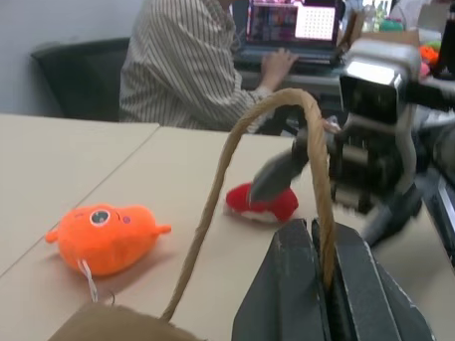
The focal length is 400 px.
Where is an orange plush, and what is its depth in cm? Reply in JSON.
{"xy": [106, 237], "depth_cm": 35.0}
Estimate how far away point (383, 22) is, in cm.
131.6
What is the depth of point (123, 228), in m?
0.361
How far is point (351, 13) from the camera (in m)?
1.179
